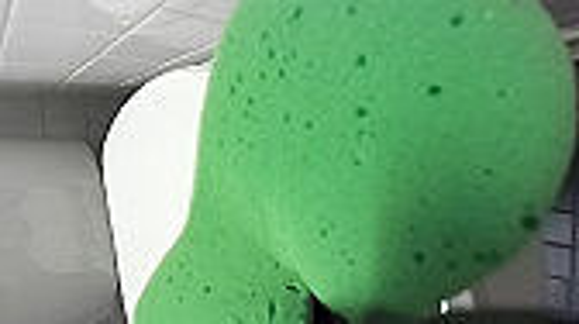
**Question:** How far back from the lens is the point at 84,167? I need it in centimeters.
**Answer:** 51.4 centimeters

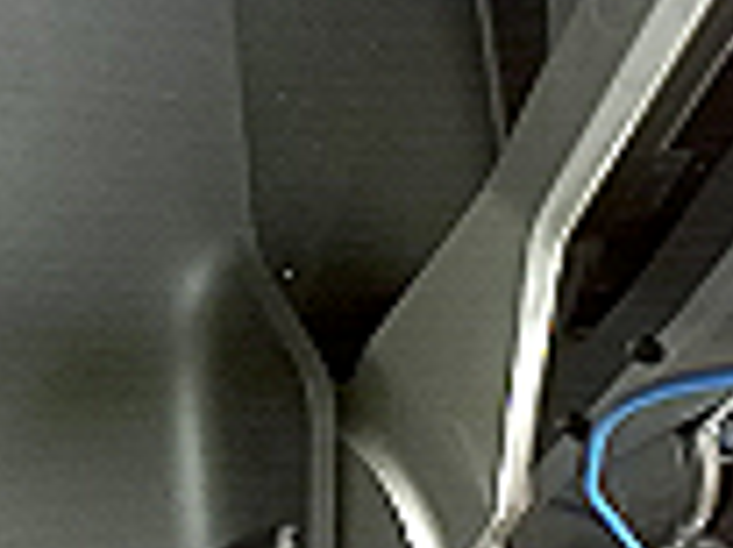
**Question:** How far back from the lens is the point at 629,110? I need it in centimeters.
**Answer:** 16.9 centimeters

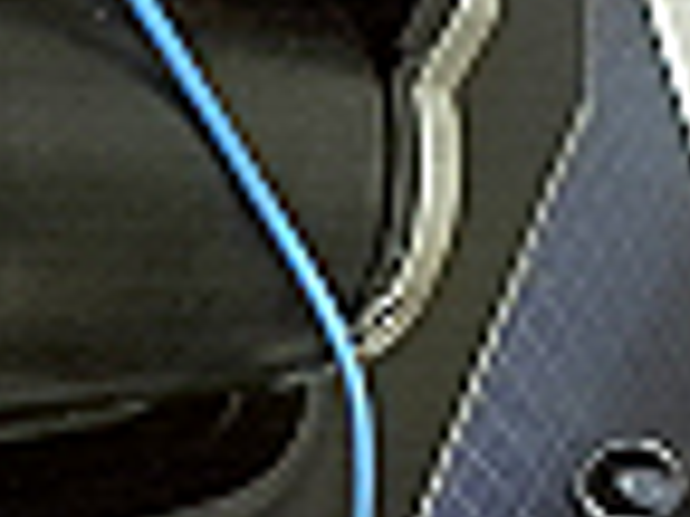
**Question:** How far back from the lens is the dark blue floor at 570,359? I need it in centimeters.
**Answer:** 112.8 centimeters

